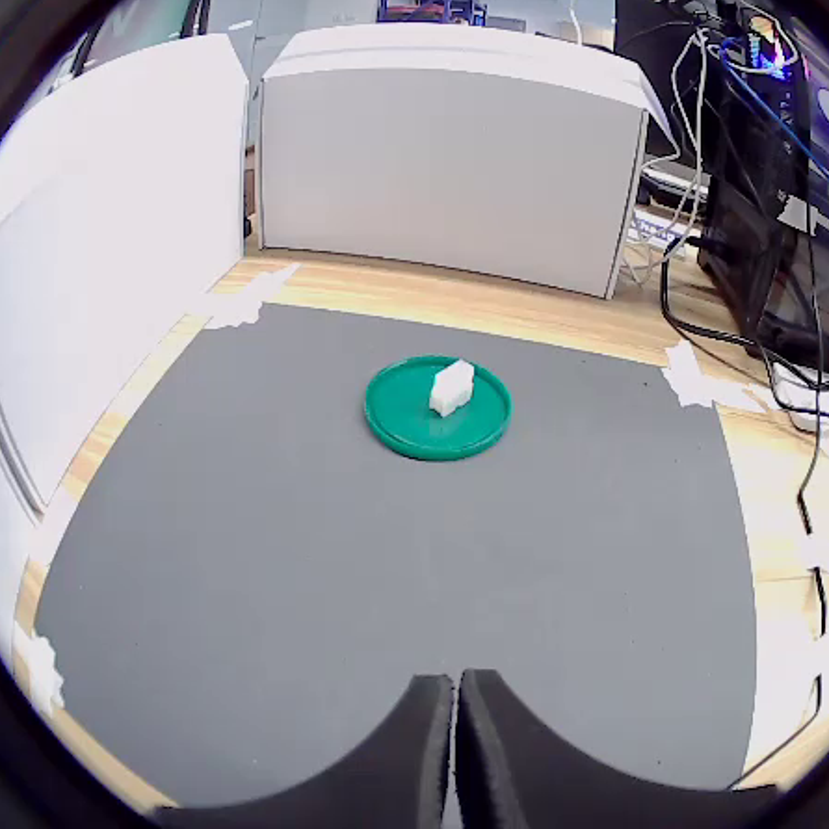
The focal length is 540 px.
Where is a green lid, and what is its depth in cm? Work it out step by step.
Position in the image: (400, 419)
Edges: (365, 407), (512, 407)
Size in pixels = 512 - 365 = 147 px
Real size ≈ 8.7 cm
Distance from the camera = focal length · real size / size in pixels = 540 · 8.7 / 147 = 32.0 cm
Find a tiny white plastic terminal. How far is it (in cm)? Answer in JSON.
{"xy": [454, 381], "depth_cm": 31.7}
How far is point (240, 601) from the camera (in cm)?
20.4
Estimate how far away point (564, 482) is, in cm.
28.0
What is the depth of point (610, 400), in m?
0.338
